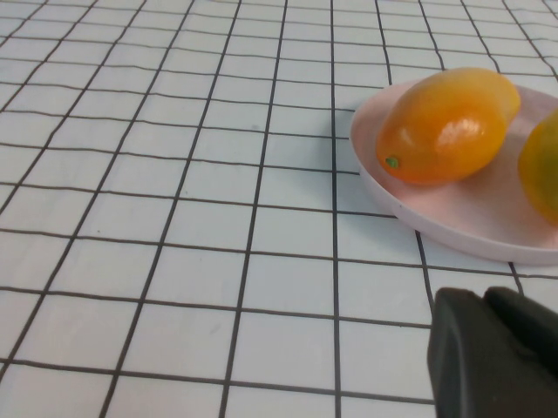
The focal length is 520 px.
0.13 m wide hole, the orange mango pass or not
Reply YES or NO.

YES

Estimate how far from the lens the orange mango is. Measure in metres.

around 0.294 m

